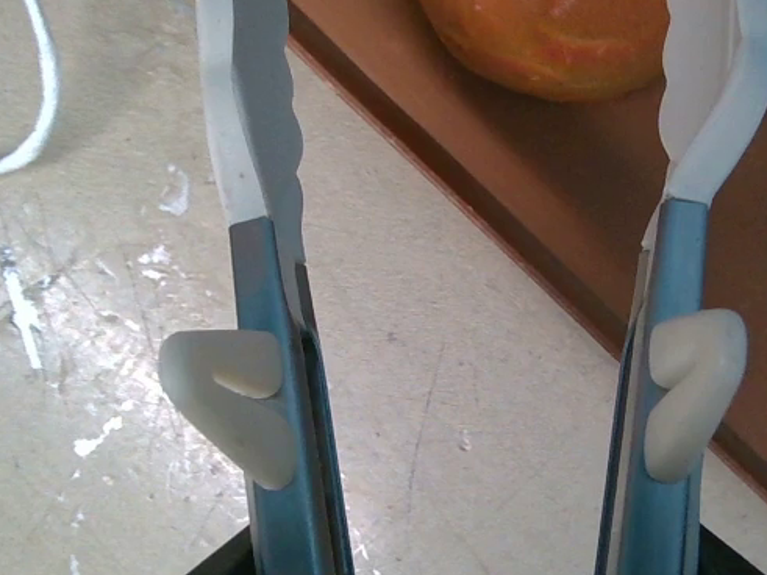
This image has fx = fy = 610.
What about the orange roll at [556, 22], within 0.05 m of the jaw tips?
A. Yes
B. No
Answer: B
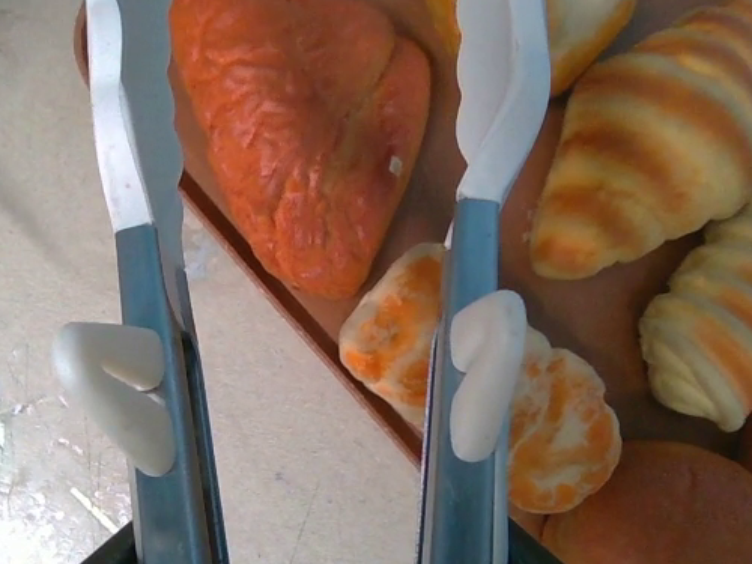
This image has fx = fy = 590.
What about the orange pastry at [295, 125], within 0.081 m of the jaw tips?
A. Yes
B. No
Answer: B
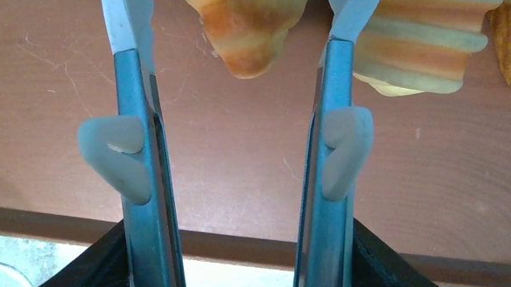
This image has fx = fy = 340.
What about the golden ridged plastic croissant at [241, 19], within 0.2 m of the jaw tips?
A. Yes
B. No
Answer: A
